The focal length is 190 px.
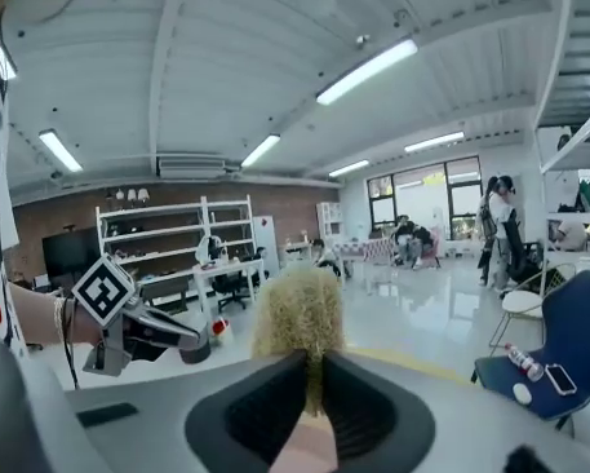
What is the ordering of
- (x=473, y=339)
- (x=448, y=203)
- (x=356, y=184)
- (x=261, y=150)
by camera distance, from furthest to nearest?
(x=356, y=184) > (x=448, y=203) > (x=261, y=150) > (x=473, y=339)

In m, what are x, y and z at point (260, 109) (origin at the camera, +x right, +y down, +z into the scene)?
(-0.552, -1.927, 2.711)

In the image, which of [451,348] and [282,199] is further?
[282,199]

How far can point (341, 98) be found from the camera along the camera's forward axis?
258.5 centimetres

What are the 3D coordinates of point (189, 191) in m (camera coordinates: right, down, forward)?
(-2.509, -1.078, 4.365)

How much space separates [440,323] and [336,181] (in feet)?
18.29

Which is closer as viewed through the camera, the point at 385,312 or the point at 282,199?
the point at 385,312

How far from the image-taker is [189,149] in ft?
11.50

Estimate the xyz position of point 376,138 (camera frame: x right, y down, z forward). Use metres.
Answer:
(1.705, -2.143, 3.791)

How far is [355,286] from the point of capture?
10.848 feet

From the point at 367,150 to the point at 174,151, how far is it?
13.345 ft

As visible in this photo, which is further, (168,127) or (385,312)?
(168,127)

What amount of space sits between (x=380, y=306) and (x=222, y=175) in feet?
14.50

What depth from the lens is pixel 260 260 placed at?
248.9 cm

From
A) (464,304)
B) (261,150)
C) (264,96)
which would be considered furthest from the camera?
(261,150)

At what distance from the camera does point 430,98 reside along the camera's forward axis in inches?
93.05

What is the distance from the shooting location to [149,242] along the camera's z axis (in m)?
3.68

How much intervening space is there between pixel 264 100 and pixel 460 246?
212.32 inches

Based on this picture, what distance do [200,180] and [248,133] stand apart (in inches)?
71.88

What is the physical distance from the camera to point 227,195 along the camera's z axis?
4866mm

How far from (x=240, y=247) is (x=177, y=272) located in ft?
4.93

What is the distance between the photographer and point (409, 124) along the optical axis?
3177mm

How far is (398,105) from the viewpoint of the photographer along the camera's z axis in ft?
8.73
